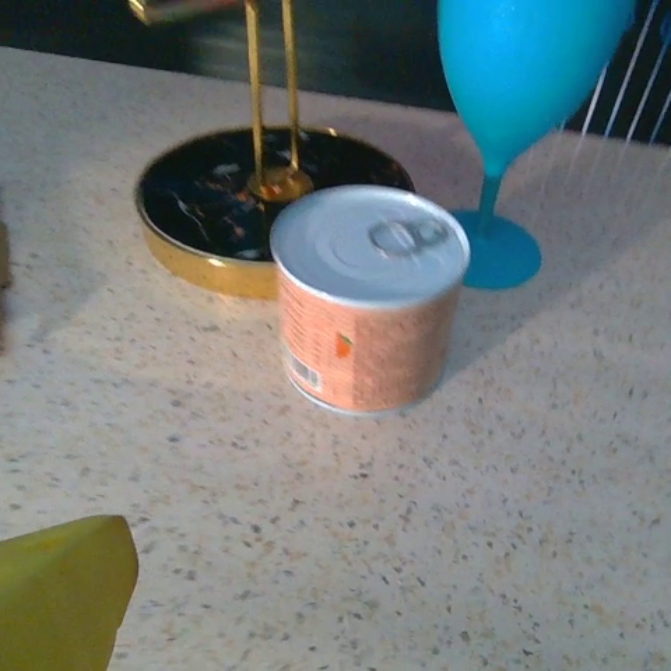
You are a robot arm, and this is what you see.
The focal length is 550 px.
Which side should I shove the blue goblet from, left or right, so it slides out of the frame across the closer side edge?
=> left
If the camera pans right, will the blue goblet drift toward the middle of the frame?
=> yes
